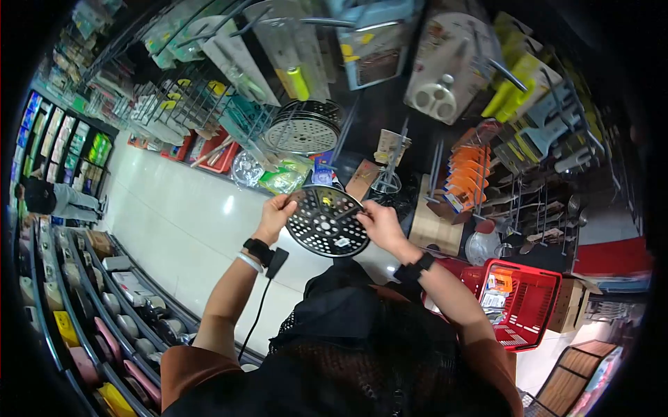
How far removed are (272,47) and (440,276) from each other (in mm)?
473

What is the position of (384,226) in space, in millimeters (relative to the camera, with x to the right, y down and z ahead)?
(92, 41, 382)

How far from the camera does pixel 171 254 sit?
138.4 cm

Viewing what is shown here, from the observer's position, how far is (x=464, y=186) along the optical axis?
48.0 centimetres

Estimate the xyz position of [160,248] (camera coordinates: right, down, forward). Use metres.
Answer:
(-1.454, 0.376, 1.334)

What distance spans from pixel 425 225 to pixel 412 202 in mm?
137

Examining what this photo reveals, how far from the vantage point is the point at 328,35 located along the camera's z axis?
30.0cm

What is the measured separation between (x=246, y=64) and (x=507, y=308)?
1239 mm

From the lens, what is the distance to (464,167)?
480 millimetres

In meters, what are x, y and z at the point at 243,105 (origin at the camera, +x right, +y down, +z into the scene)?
(-0.272, -0.298, 0.552)

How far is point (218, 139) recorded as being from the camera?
3.875ft

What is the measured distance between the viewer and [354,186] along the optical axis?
1.114 metres

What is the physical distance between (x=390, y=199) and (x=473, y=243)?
500 millimetres

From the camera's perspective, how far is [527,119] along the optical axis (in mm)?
259

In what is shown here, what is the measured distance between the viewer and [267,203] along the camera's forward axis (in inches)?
17.93

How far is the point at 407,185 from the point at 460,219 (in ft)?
1.189

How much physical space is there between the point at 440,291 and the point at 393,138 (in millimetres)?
396

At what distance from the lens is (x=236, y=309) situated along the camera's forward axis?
32.2 centimetres
